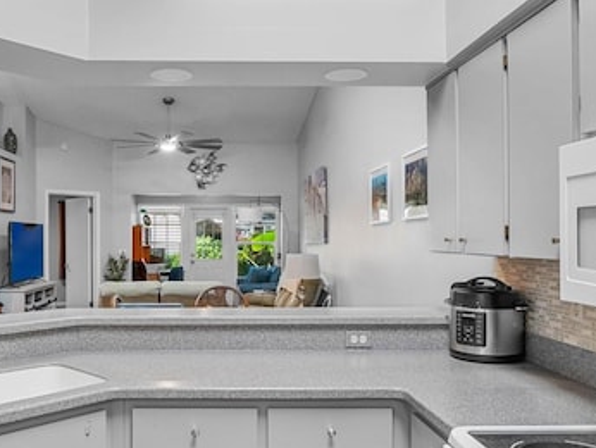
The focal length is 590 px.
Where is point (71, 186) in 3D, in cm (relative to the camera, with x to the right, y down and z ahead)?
(-337, -55, 840)

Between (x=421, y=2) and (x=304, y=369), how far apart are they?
1478mm

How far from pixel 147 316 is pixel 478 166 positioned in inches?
57.6

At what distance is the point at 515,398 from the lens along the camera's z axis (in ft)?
6.18

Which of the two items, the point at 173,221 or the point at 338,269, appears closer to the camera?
the point at 338,269

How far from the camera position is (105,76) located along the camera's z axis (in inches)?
95.8

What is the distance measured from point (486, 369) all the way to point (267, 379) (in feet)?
2.75

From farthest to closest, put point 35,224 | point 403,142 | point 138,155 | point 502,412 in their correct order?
point 138,155 → point 35,224 → point 403,142 → point 502,412

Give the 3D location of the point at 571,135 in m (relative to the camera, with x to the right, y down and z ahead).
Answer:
(0.72, -0.24, 1.69)

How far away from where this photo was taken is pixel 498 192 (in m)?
2.04

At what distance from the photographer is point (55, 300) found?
26.5 ft

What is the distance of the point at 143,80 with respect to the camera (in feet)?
8.19

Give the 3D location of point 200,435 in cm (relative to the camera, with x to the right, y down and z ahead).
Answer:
(-33, 71, 194)

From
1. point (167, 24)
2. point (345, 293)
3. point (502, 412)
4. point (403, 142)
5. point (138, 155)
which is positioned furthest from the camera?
point (138, 155)

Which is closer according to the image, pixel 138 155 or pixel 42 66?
pixel 42 66

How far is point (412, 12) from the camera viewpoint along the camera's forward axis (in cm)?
236

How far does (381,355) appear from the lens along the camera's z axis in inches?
98.9

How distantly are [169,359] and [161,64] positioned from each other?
118 cm

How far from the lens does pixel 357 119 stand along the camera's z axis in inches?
207

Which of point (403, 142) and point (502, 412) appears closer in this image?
point (502, 412)

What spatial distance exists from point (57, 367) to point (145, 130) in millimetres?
6918

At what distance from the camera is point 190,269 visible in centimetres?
967

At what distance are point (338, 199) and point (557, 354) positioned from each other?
158 inches
